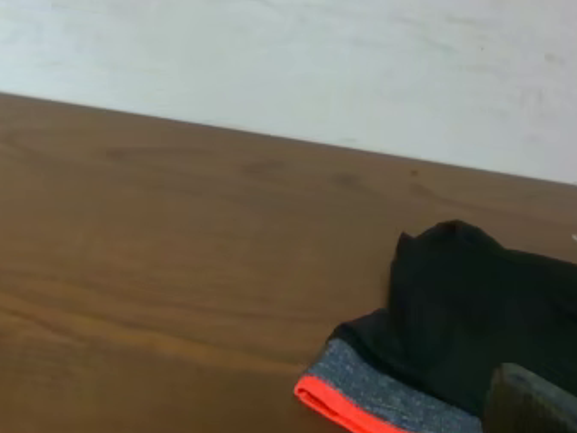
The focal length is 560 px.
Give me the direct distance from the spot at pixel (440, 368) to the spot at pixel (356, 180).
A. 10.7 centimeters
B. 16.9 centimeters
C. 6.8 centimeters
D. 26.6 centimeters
D

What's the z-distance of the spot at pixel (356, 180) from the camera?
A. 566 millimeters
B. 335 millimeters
A

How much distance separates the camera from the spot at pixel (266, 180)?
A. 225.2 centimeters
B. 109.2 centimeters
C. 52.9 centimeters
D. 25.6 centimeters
C

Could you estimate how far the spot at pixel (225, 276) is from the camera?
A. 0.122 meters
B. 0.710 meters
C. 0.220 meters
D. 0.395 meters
D

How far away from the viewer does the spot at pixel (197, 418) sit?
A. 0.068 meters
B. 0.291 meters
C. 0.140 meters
B

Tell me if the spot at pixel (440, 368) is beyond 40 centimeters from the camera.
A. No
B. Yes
A

